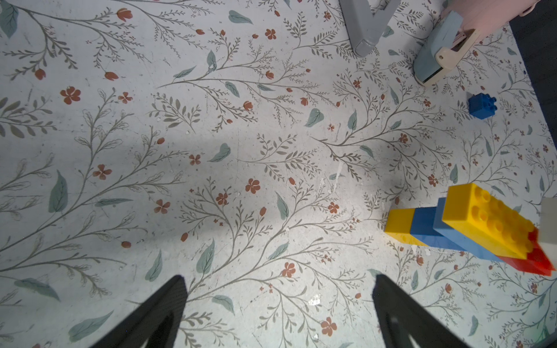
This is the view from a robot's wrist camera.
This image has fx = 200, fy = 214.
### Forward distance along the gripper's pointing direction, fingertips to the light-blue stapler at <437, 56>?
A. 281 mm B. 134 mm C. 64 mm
A

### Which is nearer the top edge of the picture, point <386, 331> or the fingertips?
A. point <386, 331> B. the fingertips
B

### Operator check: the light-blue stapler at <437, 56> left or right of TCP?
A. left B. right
B

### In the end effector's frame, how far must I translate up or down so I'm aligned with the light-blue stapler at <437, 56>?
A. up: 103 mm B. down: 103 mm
A

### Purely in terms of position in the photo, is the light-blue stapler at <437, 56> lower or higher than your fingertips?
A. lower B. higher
B

